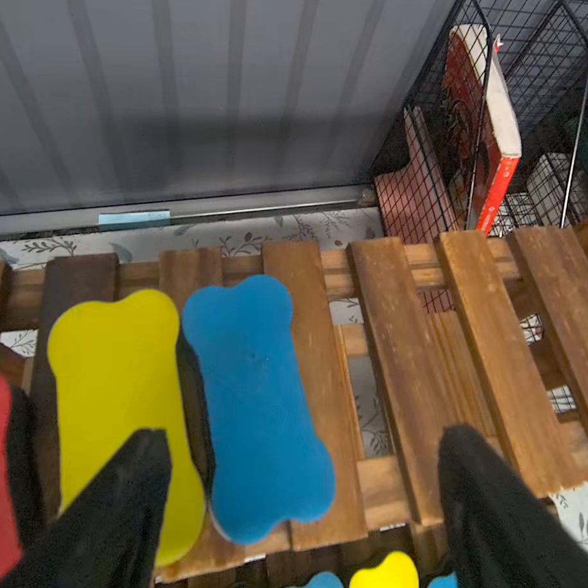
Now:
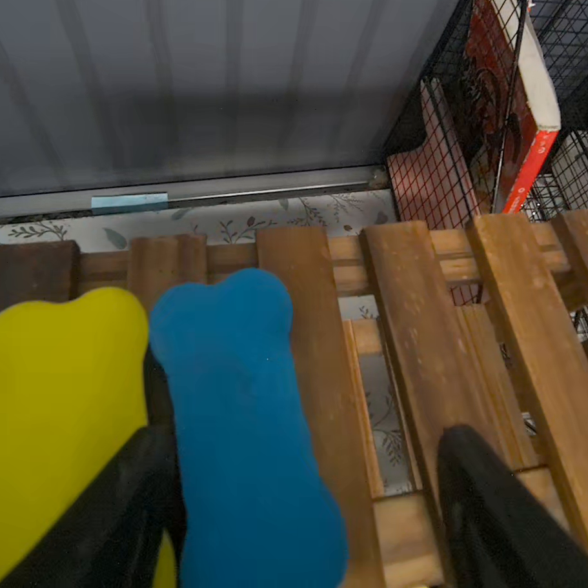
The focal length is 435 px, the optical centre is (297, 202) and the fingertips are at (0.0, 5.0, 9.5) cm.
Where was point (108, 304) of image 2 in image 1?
[149, 304]
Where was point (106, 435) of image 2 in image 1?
[151, 402]
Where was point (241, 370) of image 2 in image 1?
[254, 354]
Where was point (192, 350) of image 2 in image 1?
[215, 339]
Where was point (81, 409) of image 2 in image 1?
[134, 379]
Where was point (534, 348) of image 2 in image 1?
[486, 339]
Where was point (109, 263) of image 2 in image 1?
[142, 272]
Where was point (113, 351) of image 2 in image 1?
[154, 340]
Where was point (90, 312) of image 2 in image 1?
[135, 309]
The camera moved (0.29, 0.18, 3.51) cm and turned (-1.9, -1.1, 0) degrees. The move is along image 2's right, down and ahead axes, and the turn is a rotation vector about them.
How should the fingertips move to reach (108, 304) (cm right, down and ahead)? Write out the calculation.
In image 1: (149, 304)
Lens distortion: small
Without the rotation = (149, 304) rotated by (1.9, 1.1, 0) degrees = (159, 288)
Shift in x = 159 - 108 = 51 px
Pixels from centre = 159 - 297 = -138 px
Depth = (focal length * move right - pixels from centre * move ahead) / shift = (435 * 0.29 - (-138) * 3.51) / 51 = (126.15 - (-484.38)) / 51 = 610.53 / 51 = 12.0 cm
Right of the camera = (x - centre x) * depth / focal length = (108 - 297) * 12.0 / 435 = -5.2 cm
Down from the camera = (y - centre y) * depth / focal length = (304 - 202) * 12.0 / 435 = 2.8 cm
Offset = (right, down, depth) - fingertips = (-5.2, 2.8, 12.0) - (0.0, 5.0, 9.5) = (-5.2, -2.2, 2.5) cm
Is that point where the fingertips would close? no
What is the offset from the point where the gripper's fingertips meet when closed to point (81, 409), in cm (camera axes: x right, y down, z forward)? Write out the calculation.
In image 1: (134, 379)
Lens distortion: small
Without the rotation = (134, 379) rotated by (1.9, 1.1, 0) degrees = (145, 361)
Shift in x = 145 - 81 = 64 px
Pixels from centre = 145 - 297 = -152 px
Depth = (focal length * move right - pixels from centre * move ahead) / shift = (435 * 0.29 - (-152) * 3.51) / 64 = (126.15 - (-533.52)) / 64 = 659.67 / 64 = 10.3 cm
Right of the camera: about -5.1 cm
Down from the camera: about 4.6 cm
Offset = (right, down, depth) - fingertips = (-5.1, 4.6, 10.3) - (0.0, 5.0, 9.5) = (-5.1, -0.4, 0.8) cm
Is that point where the fingertips would close? no
